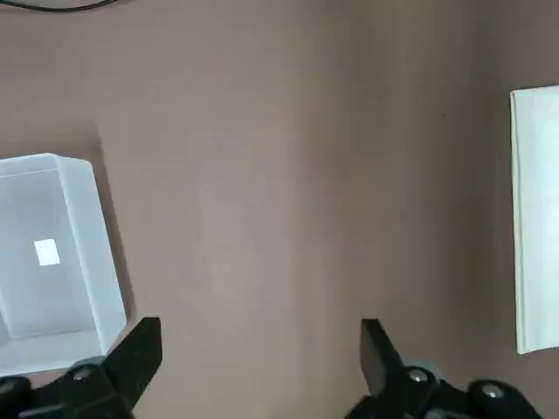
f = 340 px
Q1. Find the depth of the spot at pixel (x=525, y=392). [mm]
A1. 635 millimeters, roughly.

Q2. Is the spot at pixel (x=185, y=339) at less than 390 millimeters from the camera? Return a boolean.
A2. False

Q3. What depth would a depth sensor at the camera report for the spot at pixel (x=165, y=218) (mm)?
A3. Maybe 582 millimeters.

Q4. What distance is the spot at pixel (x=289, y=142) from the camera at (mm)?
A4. The camera is 565 millimeters from the spot at pixel (x=289, y=142).

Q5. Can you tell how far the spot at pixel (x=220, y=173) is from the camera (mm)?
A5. 571 millimeters.

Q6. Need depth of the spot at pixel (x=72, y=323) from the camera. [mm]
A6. Maybe 600 millimeters.

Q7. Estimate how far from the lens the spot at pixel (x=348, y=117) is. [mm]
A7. It's 560 millimeters away.

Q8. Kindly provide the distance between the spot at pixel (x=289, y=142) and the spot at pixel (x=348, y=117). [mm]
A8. roughly 105 millimeters

